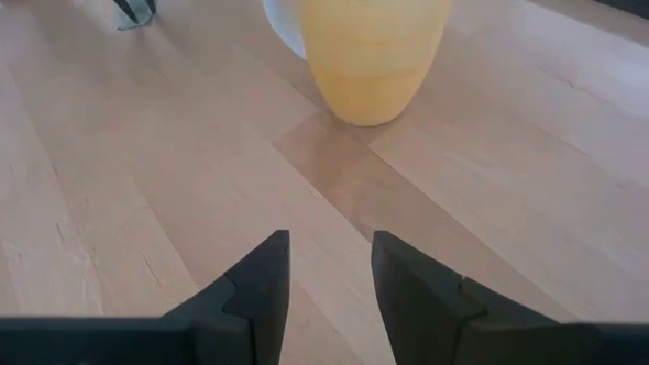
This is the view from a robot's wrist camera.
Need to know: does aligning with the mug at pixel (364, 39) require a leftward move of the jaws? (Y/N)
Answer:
N
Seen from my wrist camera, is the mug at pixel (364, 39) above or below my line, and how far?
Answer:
Nudge it 2.6 in up.
